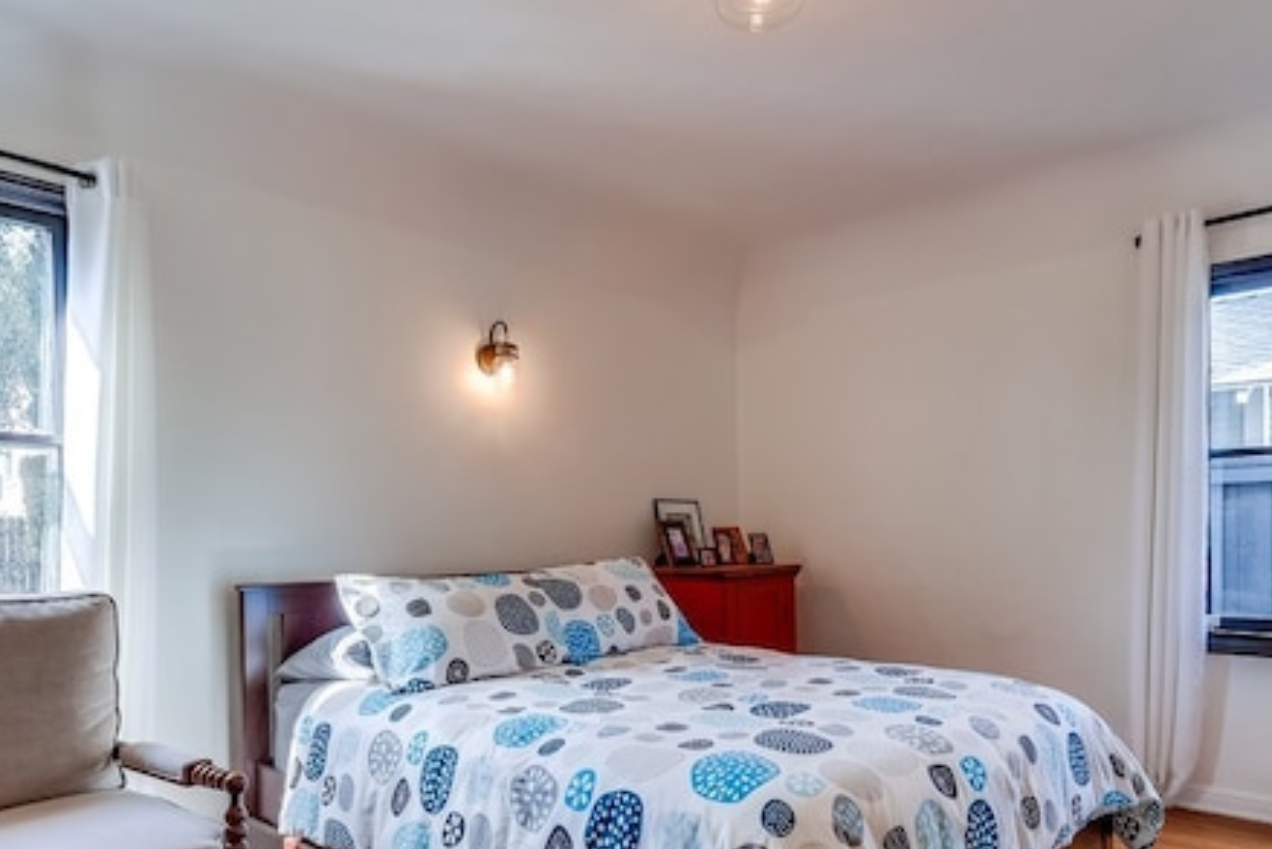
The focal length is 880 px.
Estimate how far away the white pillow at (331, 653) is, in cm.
277.3
